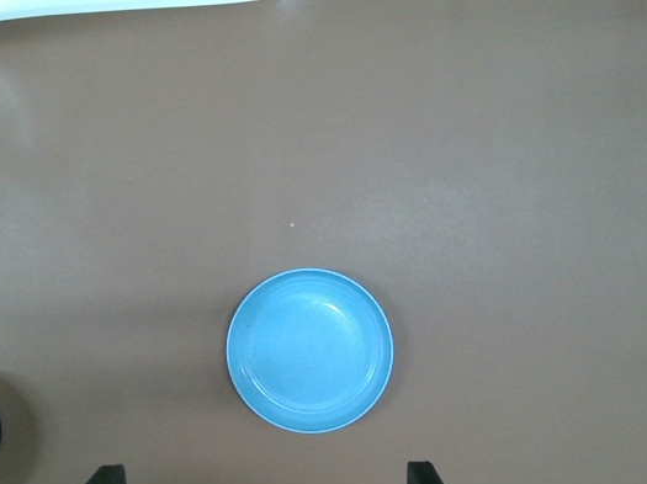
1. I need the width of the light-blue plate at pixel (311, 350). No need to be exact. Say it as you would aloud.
Eight inches.
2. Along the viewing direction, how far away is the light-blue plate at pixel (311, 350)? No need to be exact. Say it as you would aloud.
Twenty-three inches.
